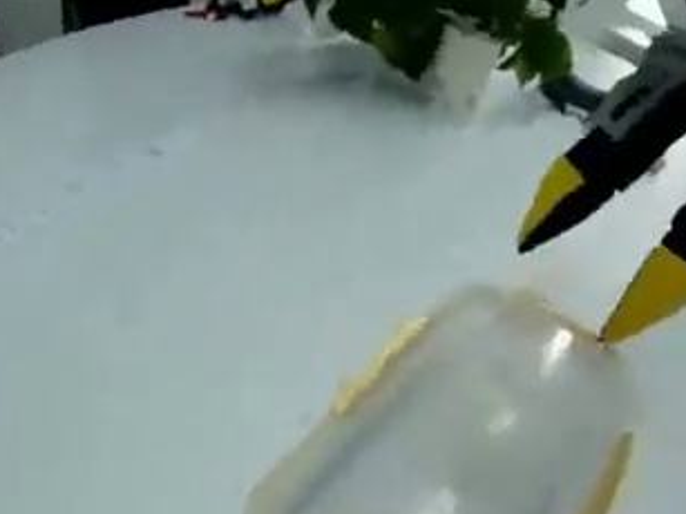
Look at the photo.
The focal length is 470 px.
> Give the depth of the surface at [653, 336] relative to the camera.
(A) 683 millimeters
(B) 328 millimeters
B
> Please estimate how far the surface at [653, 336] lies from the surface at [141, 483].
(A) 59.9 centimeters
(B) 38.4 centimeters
B
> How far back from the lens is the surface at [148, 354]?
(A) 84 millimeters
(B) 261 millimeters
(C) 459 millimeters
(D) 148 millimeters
B
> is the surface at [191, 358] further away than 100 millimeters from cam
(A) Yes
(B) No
A
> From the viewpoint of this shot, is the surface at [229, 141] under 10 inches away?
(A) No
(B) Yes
A
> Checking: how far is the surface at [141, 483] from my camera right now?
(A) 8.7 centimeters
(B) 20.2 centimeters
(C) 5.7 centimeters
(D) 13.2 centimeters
B
